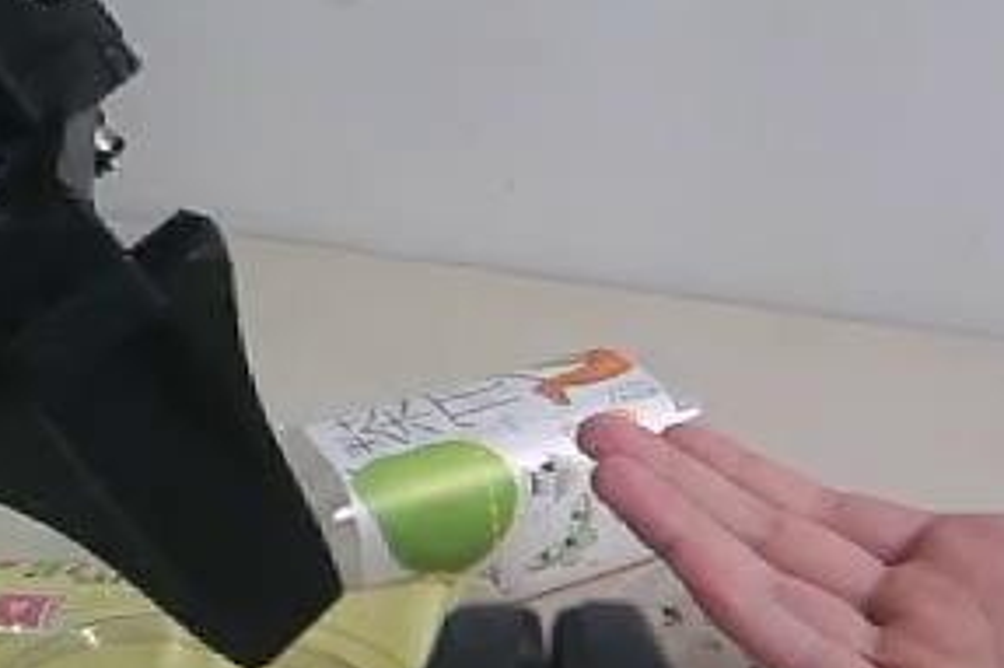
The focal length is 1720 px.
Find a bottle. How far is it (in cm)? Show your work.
Location: (460, 477)
Opposite edges: (478, 382), (532, 596)
Apparent span = sqrt((532 - 478)^2 + (596 - 382)^2) = 221 px
Actual span: about 6.8 cm
Distance from the camera = focal length * actual span / apparent span = 1720 * 6.8 / 221 = 52.9 cm
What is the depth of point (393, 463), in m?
0.506
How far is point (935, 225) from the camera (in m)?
0.712
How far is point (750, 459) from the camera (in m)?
0.426
